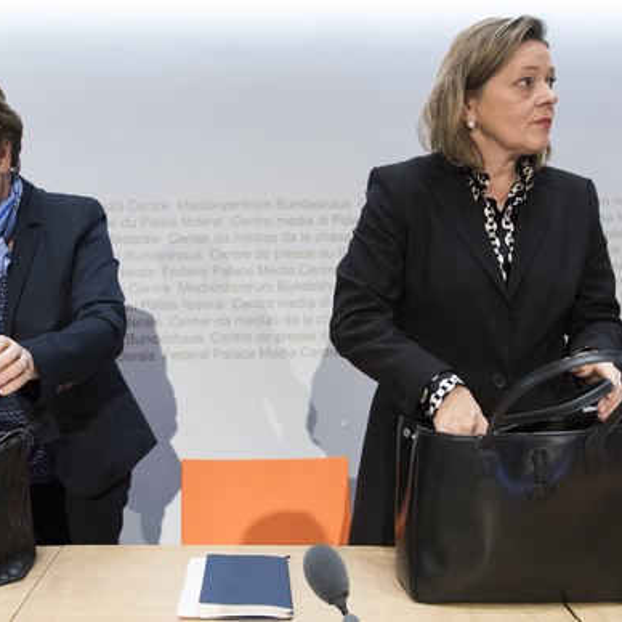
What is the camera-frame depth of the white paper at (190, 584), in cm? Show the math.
Edge pixels: (192, 557), (188, 618)
Real size parallel to the image plane ≈ 9.3 cm
Size in pixels = sqrt((192 - 188)^2 + (618 - 557)^2) = 61 px
Focal length ≈ 960 px
Depth = focal length * real size / size in pixels = 960 * 9.3 / 61 = 146.4 cm
